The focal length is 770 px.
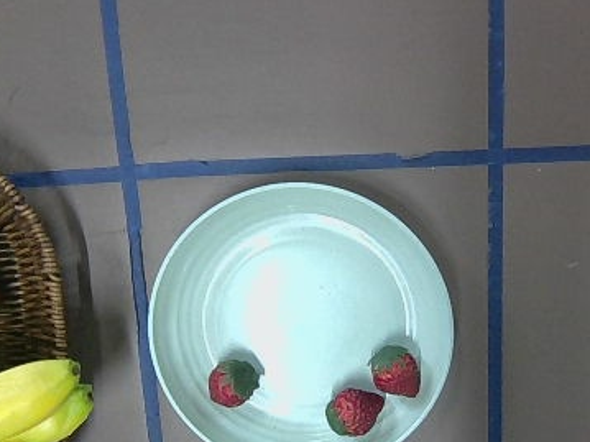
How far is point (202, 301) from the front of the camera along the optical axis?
0.51 metres

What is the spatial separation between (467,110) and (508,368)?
6.89 inches

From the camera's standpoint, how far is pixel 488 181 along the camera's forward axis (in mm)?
489

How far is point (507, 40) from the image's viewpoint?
1.559 feet

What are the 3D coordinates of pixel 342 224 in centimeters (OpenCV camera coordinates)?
(3.1, 0.2, 49.3)

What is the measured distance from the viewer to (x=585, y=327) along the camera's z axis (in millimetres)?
496

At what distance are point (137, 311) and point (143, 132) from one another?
0.12m

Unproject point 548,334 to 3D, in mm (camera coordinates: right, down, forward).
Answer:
(170, 76, 500)

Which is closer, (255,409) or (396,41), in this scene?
(396,41)

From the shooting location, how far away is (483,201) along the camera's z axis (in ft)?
1.61

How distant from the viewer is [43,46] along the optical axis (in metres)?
0.51

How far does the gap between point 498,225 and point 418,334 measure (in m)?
0.09

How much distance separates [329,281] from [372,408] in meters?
0.09

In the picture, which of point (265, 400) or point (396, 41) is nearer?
point (396, 41)

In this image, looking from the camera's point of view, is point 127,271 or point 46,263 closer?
point 46,263

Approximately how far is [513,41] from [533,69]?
0.02m

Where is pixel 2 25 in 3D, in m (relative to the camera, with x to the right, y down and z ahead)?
(-0.181, -0.121, 0.509)

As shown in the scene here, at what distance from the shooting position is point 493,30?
475 mm

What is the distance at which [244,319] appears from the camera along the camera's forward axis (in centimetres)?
51.4

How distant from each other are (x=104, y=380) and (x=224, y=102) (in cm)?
20.8

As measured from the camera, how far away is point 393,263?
494 mm
